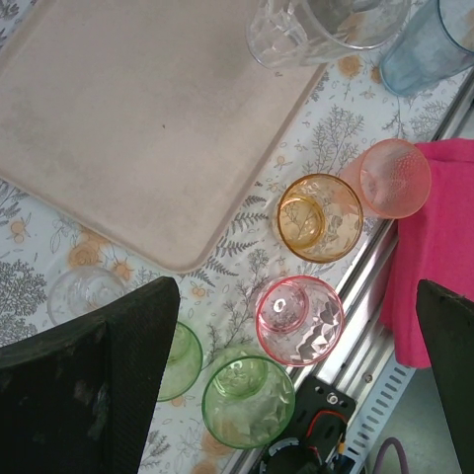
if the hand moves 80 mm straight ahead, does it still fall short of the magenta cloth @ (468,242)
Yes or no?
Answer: Yes.
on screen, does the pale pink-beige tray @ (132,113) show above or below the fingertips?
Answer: Above.
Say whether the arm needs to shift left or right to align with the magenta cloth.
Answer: right
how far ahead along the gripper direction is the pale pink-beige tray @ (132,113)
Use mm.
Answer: 274
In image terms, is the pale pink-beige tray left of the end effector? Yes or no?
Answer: Yes.
